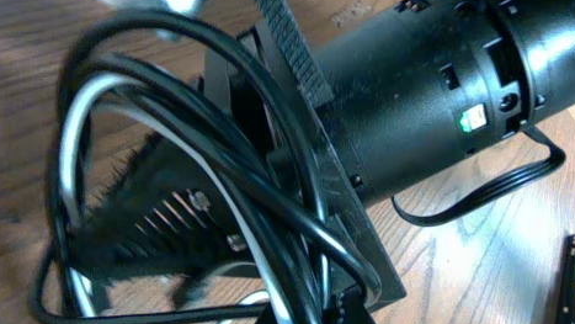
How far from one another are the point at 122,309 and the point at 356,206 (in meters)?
0.16

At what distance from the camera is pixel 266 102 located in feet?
0.29

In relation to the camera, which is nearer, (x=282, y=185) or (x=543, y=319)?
(x=282, y=185)

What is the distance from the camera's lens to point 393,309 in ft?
1.02

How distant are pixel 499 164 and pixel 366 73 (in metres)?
0.49

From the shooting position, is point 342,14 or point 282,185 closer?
point 282,185

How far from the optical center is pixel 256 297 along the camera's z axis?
248 mm

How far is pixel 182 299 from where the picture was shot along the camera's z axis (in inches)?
8.85

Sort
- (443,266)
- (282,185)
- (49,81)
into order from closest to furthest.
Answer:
(282,185)
(49,81)
(443,266)

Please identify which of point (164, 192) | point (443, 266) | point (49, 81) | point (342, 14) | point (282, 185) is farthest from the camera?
point (342, 14)

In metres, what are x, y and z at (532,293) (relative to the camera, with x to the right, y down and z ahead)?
(0.290, 0.156, 0.446)

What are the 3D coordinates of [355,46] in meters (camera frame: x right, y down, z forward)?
(0.019, -0.033, 0.113)

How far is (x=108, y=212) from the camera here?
126 mm

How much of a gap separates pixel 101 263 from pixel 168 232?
0.103 feet

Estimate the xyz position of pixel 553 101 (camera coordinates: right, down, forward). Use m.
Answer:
(0.078, -0.018, 0.112)

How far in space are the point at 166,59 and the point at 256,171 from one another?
22.2 centimetres

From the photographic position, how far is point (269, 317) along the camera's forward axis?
7.7 cm

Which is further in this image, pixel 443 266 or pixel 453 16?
pixel 443 266

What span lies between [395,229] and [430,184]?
0.09 meters

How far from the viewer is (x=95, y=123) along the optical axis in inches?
9.33

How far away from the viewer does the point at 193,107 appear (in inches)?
3.54

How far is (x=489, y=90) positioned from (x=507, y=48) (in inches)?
0.48

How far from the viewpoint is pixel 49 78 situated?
0.23 meters
